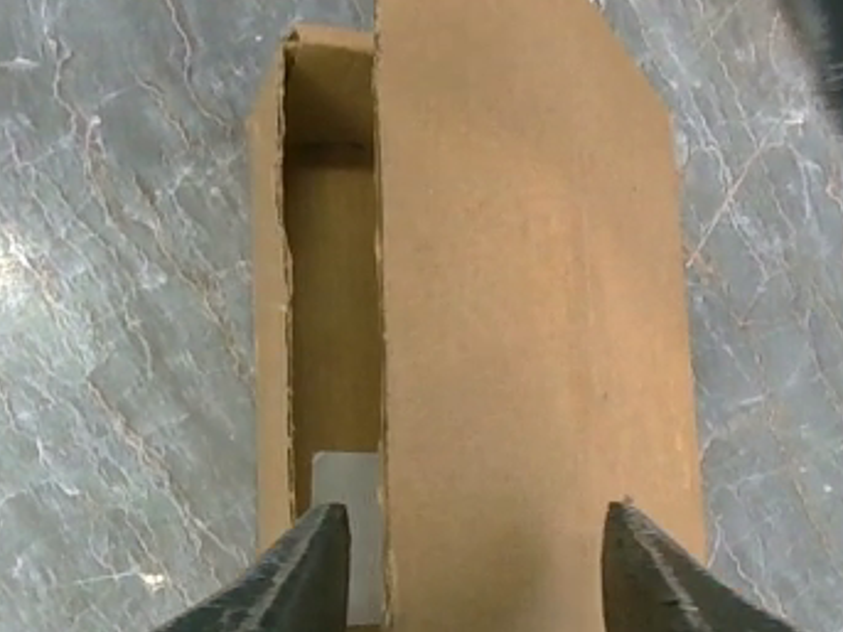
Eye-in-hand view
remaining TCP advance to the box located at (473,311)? 3.2 cm
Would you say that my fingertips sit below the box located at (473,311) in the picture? yes
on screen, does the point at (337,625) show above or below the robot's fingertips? below
